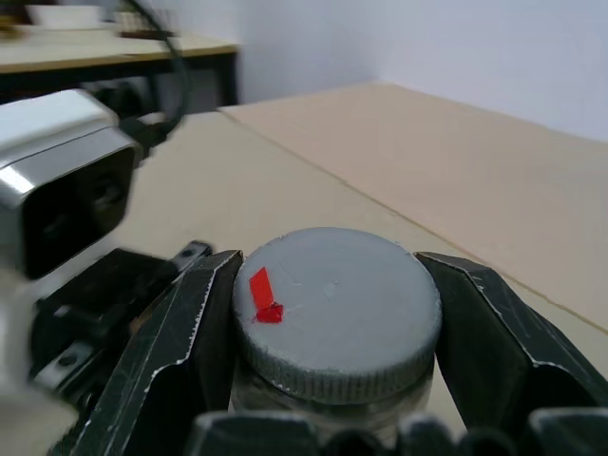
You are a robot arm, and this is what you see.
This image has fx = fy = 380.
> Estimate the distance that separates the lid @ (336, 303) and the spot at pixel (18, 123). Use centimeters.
9.6 cm.
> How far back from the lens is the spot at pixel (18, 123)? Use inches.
3.9 in.
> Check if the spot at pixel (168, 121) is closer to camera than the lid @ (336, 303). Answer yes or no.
No.
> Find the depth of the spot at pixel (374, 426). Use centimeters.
7.2 cm.
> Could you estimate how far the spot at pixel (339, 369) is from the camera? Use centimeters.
6.8 cm.
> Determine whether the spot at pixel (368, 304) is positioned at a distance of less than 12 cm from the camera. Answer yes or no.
Yes.
